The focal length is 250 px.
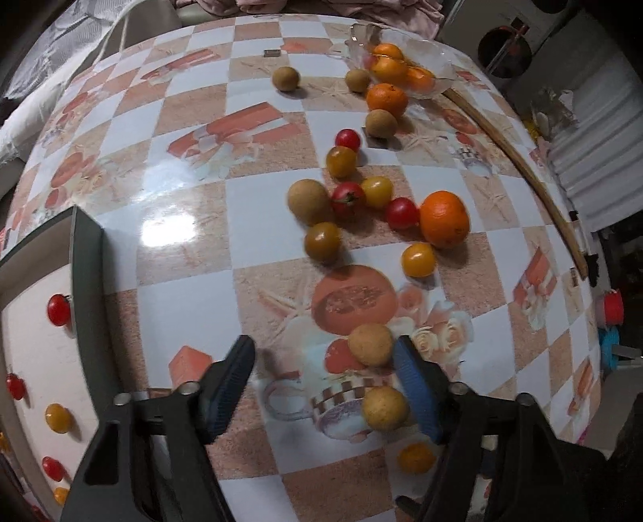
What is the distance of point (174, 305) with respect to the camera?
0.126 meters

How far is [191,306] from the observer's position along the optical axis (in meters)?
0.128

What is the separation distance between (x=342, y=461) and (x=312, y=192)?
16.1 cm

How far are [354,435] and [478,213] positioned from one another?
19.9cm

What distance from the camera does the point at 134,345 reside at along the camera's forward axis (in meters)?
0.115

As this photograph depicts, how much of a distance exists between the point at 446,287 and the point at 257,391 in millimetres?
139

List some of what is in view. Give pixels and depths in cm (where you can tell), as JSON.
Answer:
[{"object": "brown longan", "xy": [370, 344], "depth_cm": 12.0}, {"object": "wooden stick", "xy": [519, 161], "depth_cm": 20.9}, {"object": "grey tray", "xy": [87, 289]}, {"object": "orange", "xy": [444, 219], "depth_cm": 13.7}]

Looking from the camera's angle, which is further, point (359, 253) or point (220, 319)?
point (359, 253)

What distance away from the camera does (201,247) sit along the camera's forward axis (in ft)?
0.448

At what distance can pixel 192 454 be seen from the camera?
0.149 feet

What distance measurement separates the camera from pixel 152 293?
12.5 centimetres

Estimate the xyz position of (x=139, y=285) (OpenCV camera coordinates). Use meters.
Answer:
(-0.115, 0.007, 0.124)

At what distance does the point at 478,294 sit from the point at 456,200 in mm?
74

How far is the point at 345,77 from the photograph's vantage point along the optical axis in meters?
0.181

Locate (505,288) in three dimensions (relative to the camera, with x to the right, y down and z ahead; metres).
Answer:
(0.154, 0.011, 0.170)

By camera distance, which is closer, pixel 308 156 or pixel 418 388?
pixel 418 388

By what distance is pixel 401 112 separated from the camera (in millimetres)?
175
